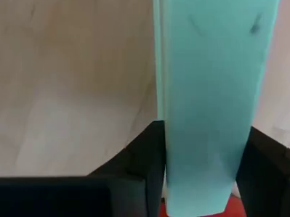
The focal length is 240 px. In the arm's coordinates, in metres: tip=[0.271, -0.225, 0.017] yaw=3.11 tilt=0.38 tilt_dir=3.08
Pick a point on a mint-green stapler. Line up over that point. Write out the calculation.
Mint-green stapler: at (217, 79)
Spot straight below the gripper: (196, 127)
Gap right in the picture ≈ -0.013 m (measured in the arm's xy plane; from this camera angle, the point appears right of the landing spot)
Gap up in the picture ≈ 0.037 m
Picture right, in the arm's axes = (cos(yaw), sin(yaw)) = (cos(3.11), sin(3.11)) = (-1.000, 0.032)
Picture up, in the arm's axes = (-sin(yaw), cos(yaw)) = (-0.032, -1.000)
Move = gap right · picture right + gap up · picture up = -0.013 · (-1.000, 0.032) + 0.037 · (-0.032, -1.000) = (0.012, -0.037) m
Target = tip + move = (0.271, -0.225) + (0.012, -0.037) = (0.283, -0.262) m
Distance to move = √(0.012² + (-0.037)²) = 0.039 m
Lined up already (within 0.02 m)? 0.039 ≥ 0.02, so no
